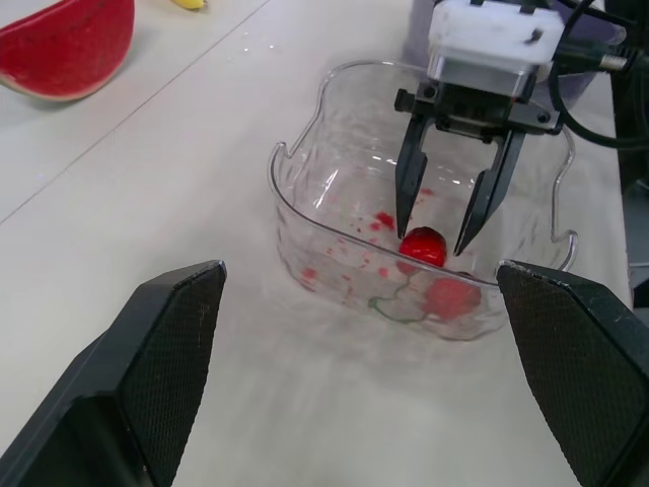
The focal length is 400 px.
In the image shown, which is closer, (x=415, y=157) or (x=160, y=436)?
(x=160, y=436)

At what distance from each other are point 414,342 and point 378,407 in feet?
0.140

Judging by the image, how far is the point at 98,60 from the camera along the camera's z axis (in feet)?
1.079

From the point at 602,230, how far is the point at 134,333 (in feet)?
1.097

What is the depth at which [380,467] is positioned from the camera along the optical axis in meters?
0.187

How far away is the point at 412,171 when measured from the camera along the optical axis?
233mm

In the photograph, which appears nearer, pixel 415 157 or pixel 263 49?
pixel 415 157

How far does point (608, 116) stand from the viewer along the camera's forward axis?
384mm

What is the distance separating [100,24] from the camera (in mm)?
321

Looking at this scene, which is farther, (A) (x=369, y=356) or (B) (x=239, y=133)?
(B) (x=239, y=133)

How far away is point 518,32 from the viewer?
0.137 m

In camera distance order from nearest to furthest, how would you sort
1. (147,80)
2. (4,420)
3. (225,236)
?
(4,420), (225,236), (147,80)

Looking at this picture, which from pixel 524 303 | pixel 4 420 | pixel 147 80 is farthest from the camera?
pixel 147 80

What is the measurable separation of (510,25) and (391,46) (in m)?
0.313

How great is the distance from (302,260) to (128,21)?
0.906ft

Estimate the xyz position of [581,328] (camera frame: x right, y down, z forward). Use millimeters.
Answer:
(44, 15, 69)

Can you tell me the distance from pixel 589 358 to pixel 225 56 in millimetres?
402

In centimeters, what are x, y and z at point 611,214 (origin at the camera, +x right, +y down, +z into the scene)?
(22.2, -2.3, 30.9)

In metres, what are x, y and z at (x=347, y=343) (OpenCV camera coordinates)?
(0.011, 0.055, 0.224)

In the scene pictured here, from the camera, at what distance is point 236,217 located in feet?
0.868

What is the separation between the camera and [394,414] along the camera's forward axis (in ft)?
0.667

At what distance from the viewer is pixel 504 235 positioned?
276 mm

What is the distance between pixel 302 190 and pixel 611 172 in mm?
267
